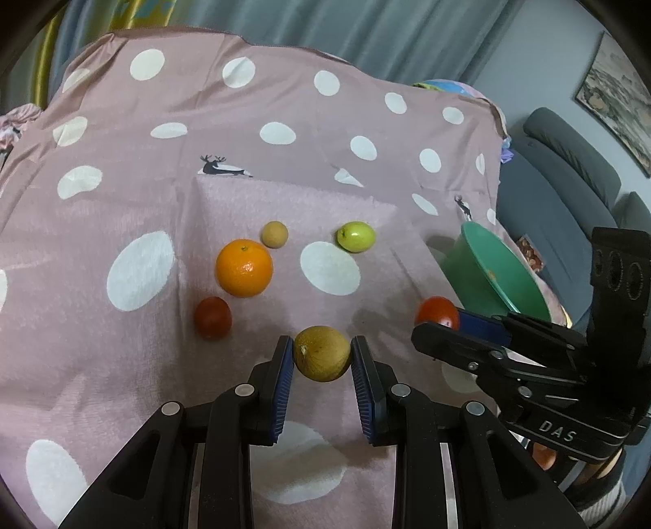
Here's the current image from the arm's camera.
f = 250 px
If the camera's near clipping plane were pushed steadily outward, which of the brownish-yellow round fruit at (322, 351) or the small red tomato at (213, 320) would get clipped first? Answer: The brownish-yellow round fruit.
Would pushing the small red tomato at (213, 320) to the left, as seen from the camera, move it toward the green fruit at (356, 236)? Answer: No.
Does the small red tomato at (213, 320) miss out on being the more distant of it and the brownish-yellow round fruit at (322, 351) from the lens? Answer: No.
